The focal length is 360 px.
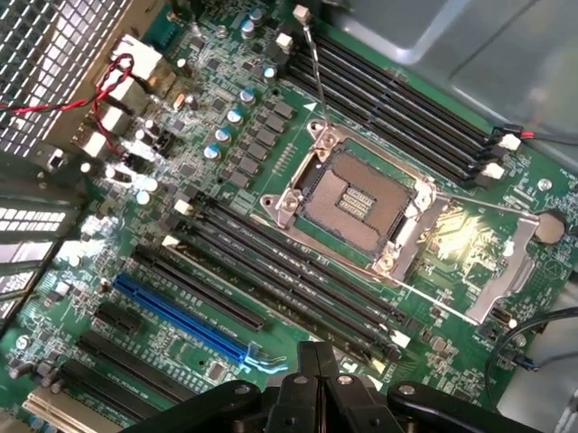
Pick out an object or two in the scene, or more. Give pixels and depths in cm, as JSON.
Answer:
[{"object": "square silver processor socket", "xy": [348, 198], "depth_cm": 22.4}]

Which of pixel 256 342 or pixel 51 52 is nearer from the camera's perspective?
pixel 51 52

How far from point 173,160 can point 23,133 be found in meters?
0.077

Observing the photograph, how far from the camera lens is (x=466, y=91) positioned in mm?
219

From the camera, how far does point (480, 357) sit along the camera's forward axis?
223mm

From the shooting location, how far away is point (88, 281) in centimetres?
21.9

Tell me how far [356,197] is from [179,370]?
0.507 ft

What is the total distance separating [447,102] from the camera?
22.9 cm

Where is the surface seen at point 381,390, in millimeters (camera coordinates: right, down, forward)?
(58, 106, 220)

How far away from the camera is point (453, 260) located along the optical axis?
22.6 centimetres

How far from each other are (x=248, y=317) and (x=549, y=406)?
212 millimetres

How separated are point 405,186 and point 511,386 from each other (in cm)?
15.5

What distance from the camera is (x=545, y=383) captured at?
0.237 m

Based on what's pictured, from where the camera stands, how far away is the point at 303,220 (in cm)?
22.4

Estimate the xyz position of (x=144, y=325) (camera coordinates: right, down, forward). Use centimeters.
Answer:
(-9.0, 6.5, 21.9)

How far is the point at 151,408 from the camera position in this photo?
215mm

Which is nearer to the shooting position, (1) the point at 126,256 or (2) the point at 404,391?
(2) the point at 404,391

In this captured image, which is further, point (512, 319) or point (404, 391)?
point (512, 319)
